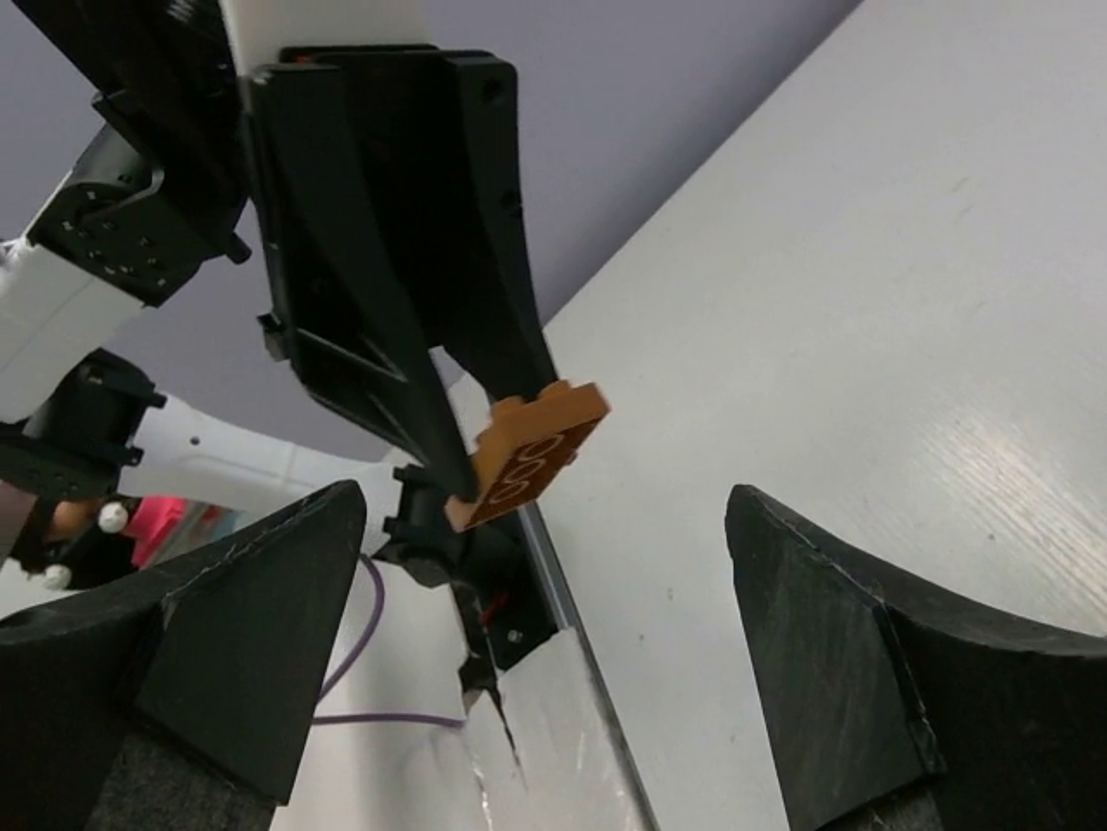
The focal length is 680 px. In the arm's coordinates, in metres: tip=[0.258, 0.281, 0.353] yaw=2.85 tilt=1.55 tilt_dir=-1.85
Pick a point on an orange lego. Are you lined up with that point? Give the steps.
Orange lego: at (531, 440)
Spot straight below the gripper: (981, 755)
Gap right in the picture: about -0.010 m
Gap up in the picture: about 0.022 m
Picture right, in the arm's axes = (cos(yaw), sin(yaw)) = (cos(2.85), sin(2.85)) = (-0.958, 0.287)
Picture up, in the arm's axes = (-sin(yaw), cos(yaw)) = (-0.287, -0.958)
Move = gap right * picture right + gap up * picture up = -0.010 * (-0.958, 0.287) + 0.022 * (-0.287, -0.958) = (0.003, -0.024) m
Target = tip + move = (0.258, 0.281) + (0.003, -0.024) = (0.261, 0.257) m
Distance to move = sqrt(0.003^2 + (-0.024)^2) = 0.024 m
Lined up (within 0.02 m)? 0.024 >= 0.02, so no
